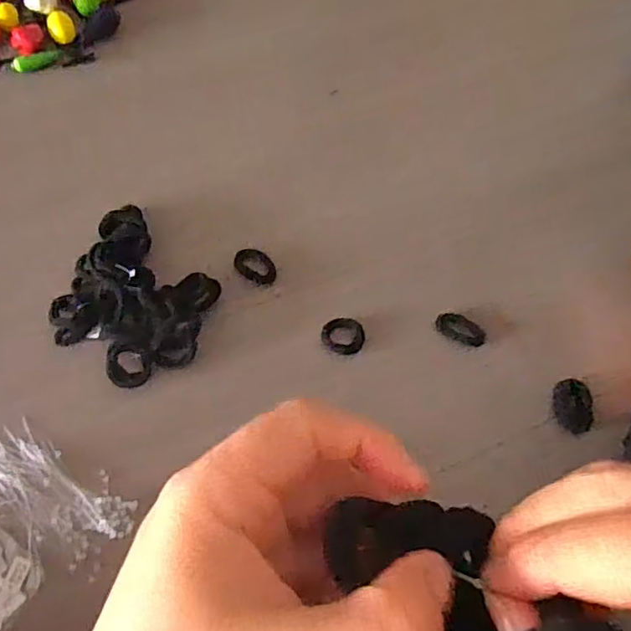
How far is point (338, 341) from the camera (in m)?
0.55
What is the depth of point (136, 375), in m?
0.51
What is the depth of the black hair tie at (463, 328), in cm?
55.6
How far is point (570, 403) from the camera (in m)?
0.52
